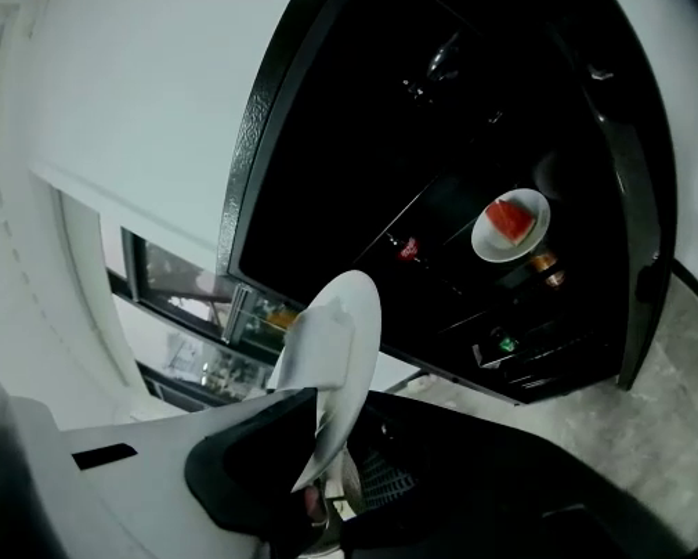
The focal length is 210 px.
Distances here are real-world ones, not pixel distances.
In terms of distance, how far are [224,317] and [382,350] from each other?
1.355 meters

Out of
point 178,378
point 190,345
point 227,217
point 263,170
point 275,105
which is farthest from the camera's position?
point 178,378

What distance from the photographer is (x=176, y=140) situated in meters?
0.416

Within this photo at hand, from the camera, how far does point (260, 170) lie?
0.152 meters

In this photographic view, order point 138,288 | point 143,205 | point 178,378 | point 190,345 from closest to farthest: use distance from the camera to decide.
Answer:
point 143,205 → point 138,288 → point 190,345 → point 178,378

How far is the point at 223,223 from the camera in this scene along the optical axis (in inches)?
7.49

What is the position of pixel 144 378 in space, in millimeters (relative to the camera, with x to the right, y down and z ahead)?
(-2724, 1316, 1870)

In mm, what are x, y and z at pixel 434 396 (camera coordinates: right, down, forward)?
(443, 583, 942)

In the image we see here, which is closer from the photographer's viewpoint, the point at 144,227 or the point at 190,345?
the point at 144,227

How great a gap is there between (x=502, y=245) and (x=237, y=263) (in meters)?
0.406

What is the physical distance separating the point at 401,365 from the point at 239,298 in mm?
954

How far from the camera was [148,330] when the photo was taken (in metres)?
1.332

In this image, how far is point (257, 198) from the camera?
0.170m

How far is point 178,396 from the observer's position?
2.110m

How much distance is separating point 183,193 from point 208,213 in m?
0.106

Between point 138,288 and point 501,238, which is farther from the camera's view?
point 138,288

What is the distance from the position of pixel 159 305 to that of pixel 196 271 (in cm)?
51.0

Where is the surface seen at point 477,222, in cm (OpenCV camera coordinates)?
(25.4, -11.4, 37.8)

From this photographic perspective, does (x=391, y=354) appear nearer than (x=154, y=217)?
Yes

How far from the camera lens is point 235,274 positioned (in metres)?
0.254

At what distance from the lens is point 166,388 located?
6.356 ft

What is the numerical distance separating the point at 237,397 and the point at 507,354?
281.1 cm

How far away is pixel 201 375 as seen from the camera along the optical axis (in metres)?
1.819
